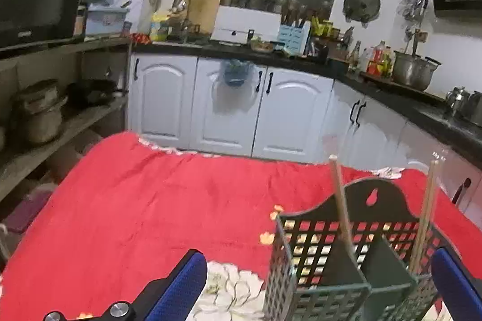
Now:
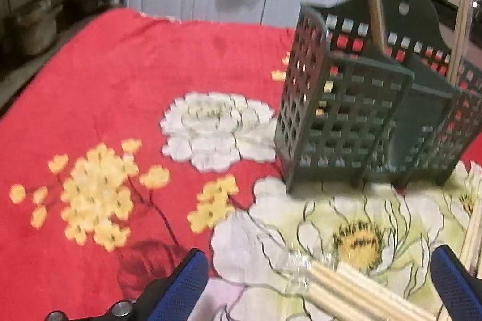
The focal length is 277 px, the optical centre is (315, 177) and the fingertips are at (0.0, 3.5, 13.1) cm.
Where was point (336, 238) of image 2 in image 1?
out of view
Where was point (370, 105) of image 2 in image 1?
[336, 308]
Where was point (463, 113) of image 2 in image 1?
[422, 289]
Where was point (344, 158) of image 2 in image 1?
out of view
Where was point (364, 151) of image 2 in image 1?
out of view
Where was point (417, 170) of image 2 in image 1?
out of view
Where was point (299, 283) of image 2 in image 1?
out of view
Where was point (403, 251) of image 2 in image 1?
out of view
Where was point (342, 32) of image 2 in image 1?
[315, 232]
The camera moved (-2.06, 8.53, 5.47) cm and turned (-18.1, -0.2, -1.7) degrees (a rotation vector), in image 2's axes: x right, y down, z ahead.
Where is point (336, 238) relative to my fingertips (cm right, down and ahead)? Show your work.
In image 1: out of view, so can't triangulate
Estimated depth: about 18.1 cm
Right of the camera = (x - centre x) * depth / focal length = (336 - 315) * 18.1 / 277 = 1.4 cm
Down from the camera = (y - centre y) * depth / focal length = (238 - 177) * 18.1 / 277 = 4.0 cm
Offset = (right, down, depth) - fingertips = (1.4, 4.0, 18.1) - (0.0, 3.5, 13.1) = (1.4, 0.5, 5.0) cm
Between the fingers? no
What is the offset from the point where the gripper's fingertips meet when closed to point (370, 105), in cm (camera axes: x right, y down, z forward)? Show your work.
In image 1: (336, 308)
Lens distortion: too large to triangulate
Estimated depth: about 17.3 cm
Right of the camera: about 3.6 cm
Down from the camera: about -4.7 cm
Offset = (right, down, depth) - fingertips = (3.6, -4.7, 17.3) - (0.0, 3.5, 13.1) = (3.6, -8.2, 4.2) cm
Between the fingers? no
